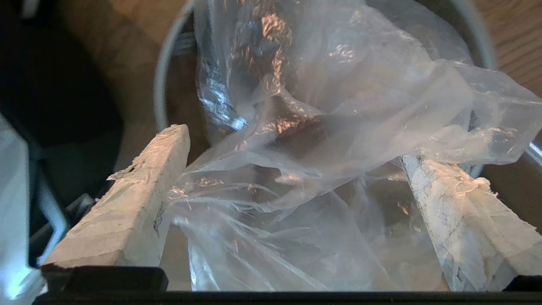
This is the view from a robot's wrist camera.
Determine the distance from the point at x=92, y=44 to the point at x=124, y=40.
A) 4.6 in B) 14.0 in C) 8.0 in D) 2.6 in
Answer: D
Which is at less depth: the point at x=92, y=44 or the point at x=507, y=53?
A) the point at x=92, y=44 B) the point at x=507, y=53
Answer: B
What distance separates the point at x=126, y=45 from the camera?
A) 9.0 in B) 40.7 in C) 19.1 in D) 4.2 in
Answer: C
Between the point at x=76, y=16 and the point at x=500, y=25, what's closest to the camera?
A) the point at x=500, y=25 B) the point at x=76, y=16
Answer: A
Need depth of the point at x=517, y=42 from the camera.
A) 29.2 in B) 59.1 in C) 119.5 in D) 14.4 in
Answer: D
